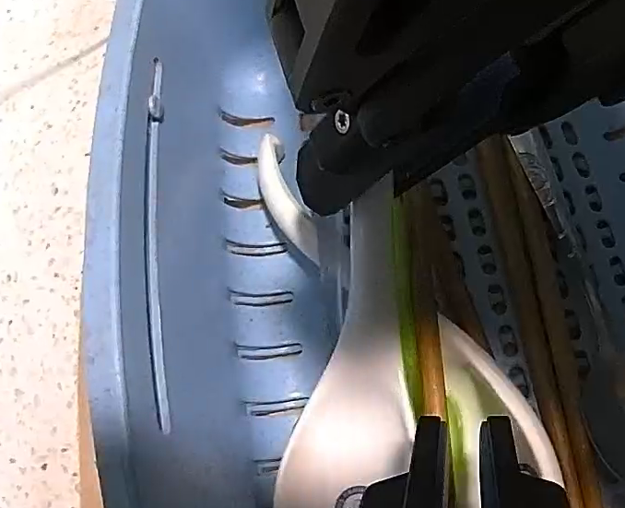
camera to point (442, 362) distance pls
A: 14.7 cm
B: 9.1 cm
C: 23.7 cm
A

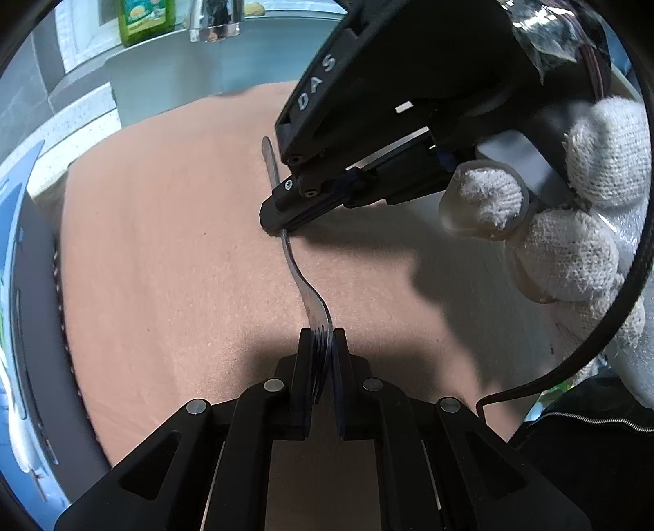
camera to point (419, 350) distance pls
A: 8.1 cm
B: 13.7 cm
B

